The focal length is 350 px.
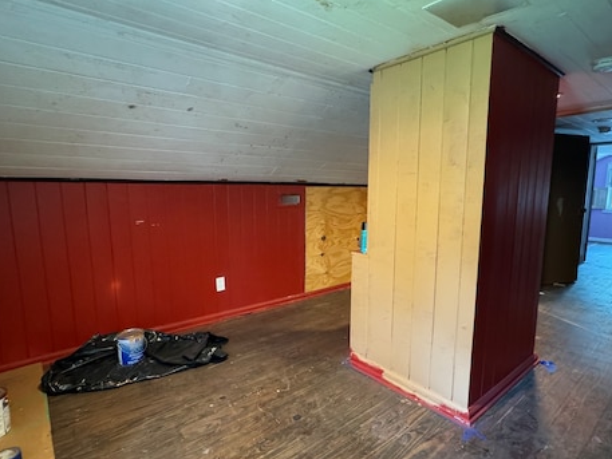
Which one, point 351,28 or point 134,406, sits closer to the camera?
point 351,28

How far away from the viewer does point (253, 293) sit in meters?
3.46

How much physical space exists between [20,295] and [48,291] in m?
0.15

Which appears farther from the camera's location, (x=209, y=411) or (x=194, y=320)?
(x=194, y=320)

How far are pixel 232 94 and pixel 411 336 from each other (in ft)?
5.73

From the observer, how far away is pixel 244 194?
10.7ft

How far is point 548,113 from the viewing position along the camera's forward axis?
2.07 metres

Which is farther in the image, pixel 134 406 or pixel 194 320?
pixel 194 320

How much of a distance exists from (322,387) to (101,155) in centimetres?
200

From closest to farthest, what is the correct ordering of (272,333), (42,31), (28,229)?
(42,31) → (28,229) → (272,333)

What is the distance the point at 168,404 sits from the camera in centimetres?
201

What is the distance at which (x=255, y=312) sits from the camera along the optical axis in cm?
343

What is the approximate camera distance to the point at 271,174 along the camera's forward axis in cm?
321

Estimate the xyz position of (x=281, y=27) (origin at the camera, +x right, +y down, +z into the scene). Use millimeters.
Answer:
(-101, -872, 1545)

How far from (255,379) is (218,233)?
1376 millimetres

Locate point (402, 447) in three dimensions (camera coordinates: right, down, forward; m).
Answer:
(0.46, 1.04, 1.65)

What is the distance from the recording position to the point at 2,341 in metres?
2.33

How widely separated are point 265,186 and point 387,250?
163 centimetres

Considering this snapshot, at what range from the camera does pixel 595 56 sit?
6.00 feet

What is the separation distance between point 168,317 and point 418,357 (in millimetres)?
2042

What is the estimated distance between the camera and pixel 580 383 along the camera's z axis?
218cm

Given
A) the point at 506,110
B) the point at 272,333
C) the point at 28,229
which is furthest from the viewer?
the point at 272,333

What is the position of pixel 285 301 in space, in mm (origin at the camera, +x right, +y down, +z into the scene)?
(-203, 761, 3685)
